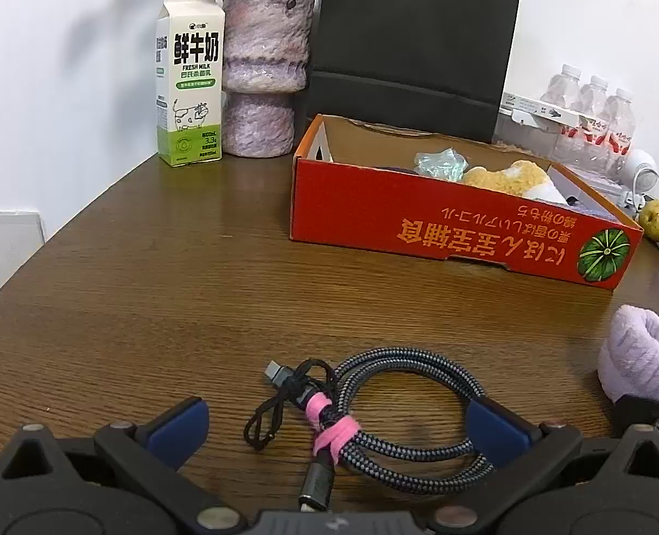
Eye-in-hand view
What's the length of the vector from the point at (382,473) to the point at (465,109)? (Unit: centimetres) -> 48.6
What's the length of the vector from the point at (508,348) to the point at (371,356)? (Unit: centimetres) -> 10.4
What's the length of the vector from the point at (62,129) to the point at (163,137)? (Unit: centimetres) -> 32.7
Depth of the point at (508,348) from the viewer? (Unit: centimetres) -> 24.6
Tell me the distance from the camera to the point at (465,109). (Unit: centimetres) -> 49.5
